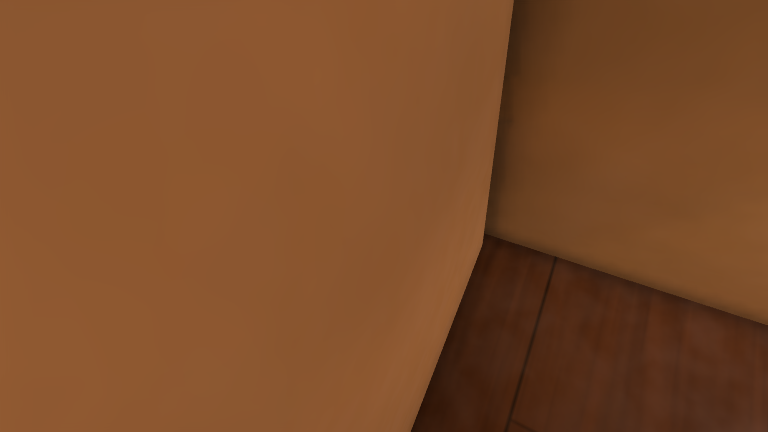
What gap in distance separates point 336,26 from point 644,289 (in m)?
0.572

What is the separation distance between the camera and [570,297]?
484 mm

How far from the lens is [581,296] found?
1.578 ft

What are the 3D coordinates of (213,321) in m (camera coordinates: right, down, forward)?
(-0.033, 0.021, 0.064)

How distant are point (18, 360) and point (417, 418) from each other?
0.499m

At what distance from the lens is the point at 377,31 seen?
0.273 ft

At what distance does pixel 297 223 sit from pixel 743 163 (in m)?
0.349

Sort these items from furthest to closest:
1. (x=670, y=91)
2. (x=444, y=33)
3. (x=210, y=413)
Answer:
1. (x=670, y=91)
2. (x=444, y=33)
3. (x=210, y=413)

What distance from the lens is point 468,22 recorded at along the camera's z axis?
0.469ft

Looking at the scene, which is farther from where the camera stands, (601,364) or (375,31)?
(601,364)

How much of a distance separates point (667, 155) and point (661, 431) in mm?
346

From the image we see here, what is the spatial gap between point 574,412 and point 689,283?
0.726ft

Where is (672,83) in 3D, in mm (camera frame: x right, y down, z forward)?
(201, -92, 227)

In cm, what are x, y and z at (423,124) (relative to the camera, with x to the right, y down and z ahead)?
(1.6, -3.7, 13.2)

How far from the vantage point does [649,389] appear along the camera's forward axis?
1.361 ft

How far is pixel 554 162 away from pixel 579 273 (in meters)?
0.242

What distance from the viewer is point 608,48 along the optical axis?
22.6 centimetres

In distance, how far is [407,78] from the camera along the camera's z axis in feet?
0.350

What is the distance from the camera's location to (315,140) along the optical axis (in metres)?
0.075

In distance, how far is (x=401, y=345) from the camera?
0.224 m

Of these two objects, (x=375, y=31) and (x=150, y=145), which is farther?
(x=375, y=31)

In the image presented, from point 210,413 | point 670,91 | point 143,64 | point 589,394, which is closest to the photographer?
point 143,64

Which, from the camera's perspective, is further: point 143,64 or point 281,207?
point 281,207
